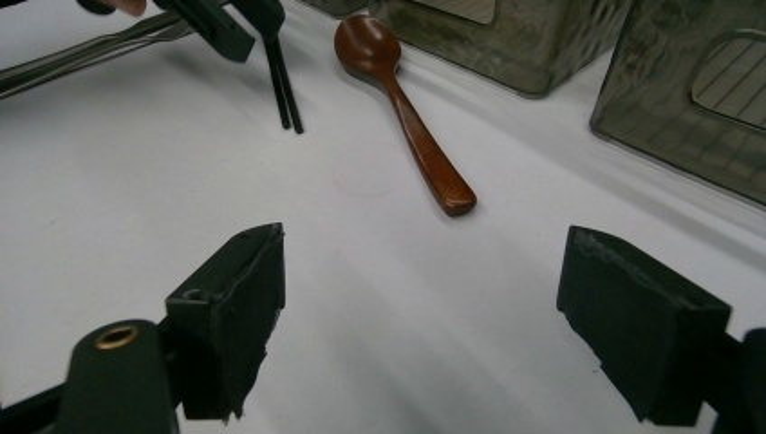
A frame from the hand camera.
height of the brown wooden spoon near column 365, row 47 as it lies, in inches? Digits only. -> 1.0
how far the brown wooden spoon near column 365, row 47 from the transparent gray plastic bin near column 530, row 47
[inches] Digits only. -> 3.8
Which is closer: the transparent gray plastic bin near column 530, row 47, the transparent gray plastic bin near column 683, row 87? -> transparent gray plastic bin near column 683, row 87
